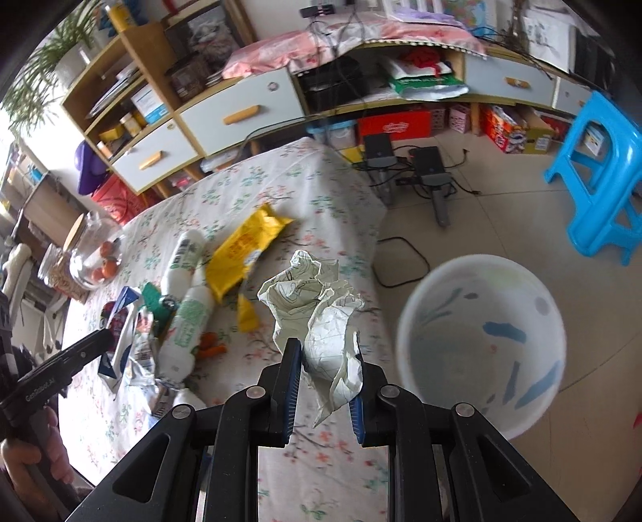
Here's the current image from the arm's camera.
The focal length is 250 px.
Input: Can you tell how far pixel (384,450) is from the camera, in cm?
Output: Approximately 16.2 centimeters.
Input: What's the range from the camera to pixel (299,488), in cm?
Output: 15.9 centimeters from the camera.
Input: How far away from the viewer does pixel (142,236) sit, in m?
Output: Depth: 0.389 meters.
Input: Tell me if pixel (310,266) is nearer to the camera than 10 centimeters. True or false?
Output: False.
